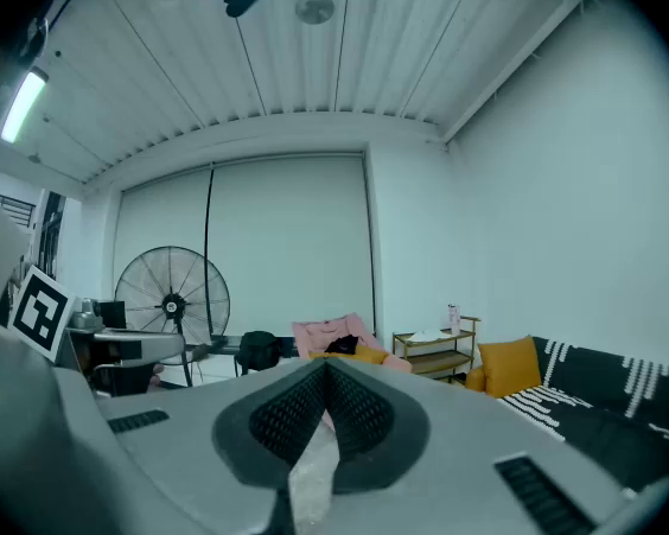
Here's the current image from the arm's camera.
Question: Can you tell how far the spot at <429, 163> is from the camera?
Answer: The camera is 72.1 in from the spot at <429, 163>.

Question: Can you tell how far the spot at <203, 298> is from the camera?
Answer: The camera is 44.6 in from the spot at <203, 298>.

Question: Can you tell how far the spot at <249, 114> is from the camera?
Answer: The camera is 61.5 in from the spot at <249, 114>.

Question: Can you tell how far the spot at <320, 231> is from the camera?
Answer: The camera is 73.4 in from the spot at <320, 231>.

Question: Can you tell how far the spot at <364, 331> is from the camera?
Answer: The camera is 60.5 in from the spot at <364, 331>.

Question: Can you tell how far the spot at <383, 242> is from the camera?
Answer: The camera is 65.6 in from the spot at <383, 242>.

